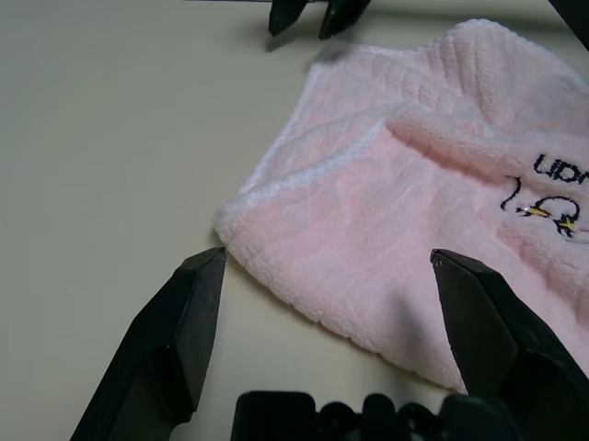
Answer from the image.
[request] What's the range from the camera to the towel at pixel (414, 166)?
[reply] About 221 mm
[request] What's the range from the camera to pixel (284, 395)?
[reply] About 62 mm
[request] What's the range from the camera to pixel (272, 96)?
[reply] About 283 mm
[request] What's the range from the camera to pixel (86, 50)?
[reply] About 357 mm
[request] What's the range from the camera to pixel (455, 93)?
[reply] About 283 mm
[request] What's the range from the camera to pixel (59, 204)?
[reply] About 208 mm
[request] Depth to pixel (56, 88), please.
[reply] About 304 mm
